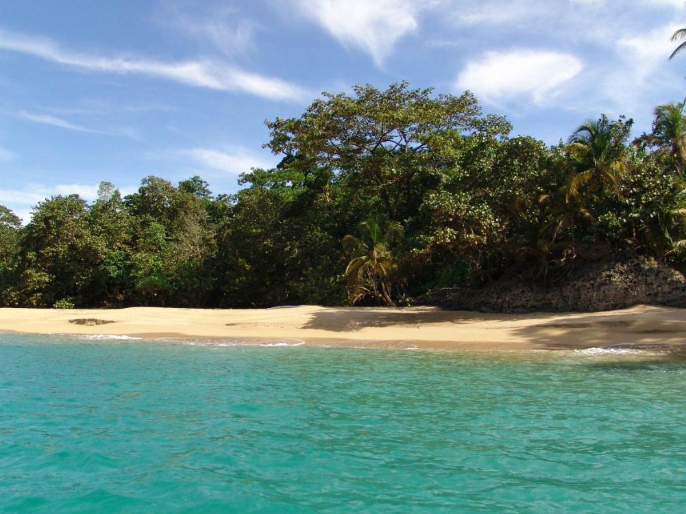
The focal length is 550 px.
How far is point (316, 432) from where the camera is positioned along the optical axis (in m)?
7.55

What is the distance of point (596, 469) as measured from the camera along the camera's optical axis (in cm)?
588

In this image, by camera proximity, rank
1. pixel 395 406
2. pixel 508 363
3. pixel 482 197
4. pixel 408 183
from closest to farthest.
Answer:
pixel 395 406 < pixel 508 363 < pixel 482 197 < pixel 408 183

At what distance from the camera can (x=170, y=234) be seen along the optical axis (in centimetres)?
3725

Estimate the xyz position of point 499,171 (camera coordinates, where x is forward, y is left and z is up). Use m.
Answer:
(23.84, -6.71, 3.65)

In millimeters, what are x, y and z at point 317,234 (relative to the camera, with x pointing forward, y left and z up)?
(29979, 1373, 1204)

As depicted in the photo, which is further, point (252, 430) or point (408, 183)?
point (408, 183)

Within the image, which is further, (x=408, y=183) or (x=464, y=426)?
(x=408, y=183)

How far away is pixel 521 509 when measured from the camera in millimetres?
4906

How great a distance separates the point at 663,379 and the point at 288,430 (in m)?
7.98

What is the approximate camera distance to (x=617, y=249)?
22.8 m

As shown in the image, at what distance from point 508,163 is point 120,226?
24.3 meters

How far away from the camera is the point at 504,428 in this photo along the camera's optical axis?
761 cm

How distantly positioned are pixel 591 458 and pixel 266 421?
14.7 feet

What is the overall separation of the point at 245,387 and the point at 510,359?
24.2 feet

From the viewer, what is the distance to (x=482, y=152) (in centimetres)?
2449

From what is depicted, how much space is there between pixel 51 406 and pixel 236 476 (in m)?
5.20

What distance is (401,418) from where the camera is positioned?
27.3 ft

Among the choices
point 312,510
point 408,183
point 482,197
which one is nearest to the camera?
point 312,510

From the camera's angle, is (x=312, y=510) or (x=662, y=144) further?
(x=662, y=144)

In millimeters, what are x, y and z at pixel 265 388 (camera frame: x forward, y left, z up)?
(10972, 1552, -2638)

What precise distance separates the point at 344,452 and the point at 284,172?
41937mm

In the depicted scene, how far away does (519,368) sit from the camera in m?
13.0
